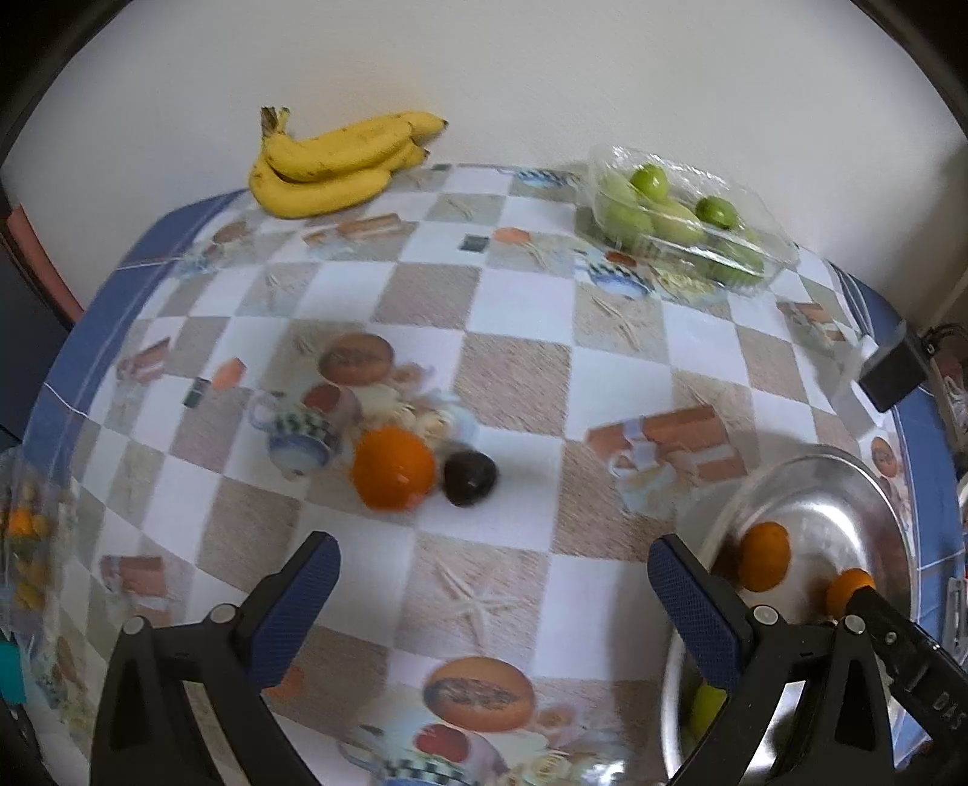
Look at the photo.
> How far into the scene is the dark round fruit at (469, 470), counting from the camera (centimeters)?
approximately 17.1 cm
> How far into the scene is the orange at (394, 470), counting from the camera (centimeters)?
approximately 15.7 cm
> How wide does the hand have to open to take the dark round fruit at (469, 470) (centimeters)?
approximately 2.5 cm
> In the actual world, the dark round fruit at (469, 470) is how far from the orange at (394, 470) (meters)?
approximately 0.035 m
